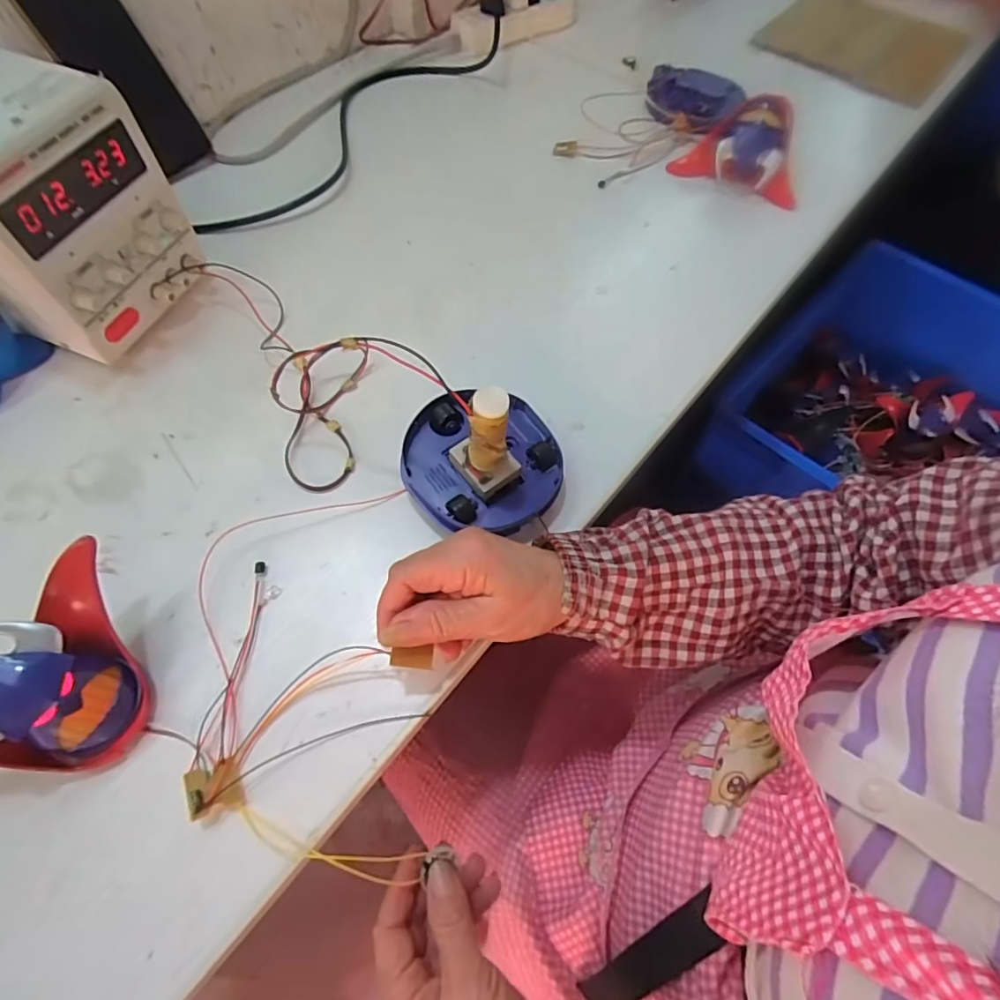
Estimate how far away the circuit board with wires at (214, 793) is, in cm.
29.4
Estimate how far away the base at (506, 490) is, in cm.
38.5
